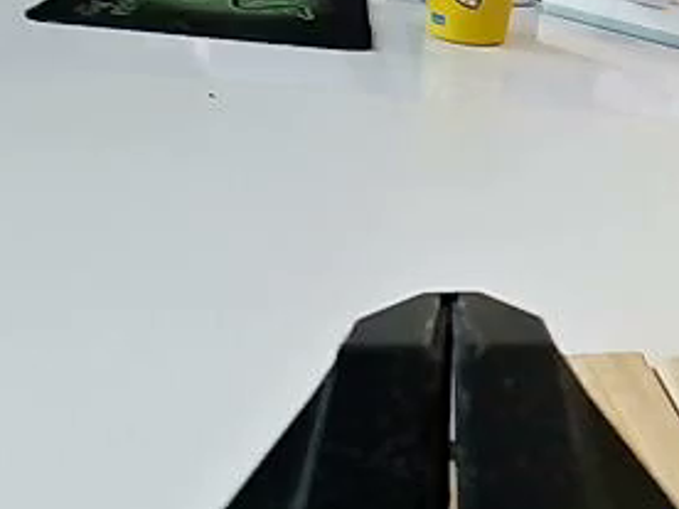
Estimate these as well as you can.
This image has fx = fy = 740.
> What depth does the camera see the spot at (503, 121) at (metres)? A rough figure will do.
0.43
> What's the distance to the spot at (173, 215) from the camera position (metres)? A rough figure will do.
0.31
> Depth estimate for the spot at (490, 382), please. Measure in metres. A rough figure will do.
0.07
> Where along the depth axis is the spot at (55, 495), counting from the camera (metres)? A rough figure will do.
0.18
> the camera and the spot at (296, 330) less than 0.16 m apart? Answer yes or no.
No.
> Compute the depth of the spot at (60, 500) in camera coordinates. Measure in metres. A rough figure will do.
0.18
> How far is the spot at (296, 330) from the spot at (490, 382) (metres)? A rough figure will do.
0.17
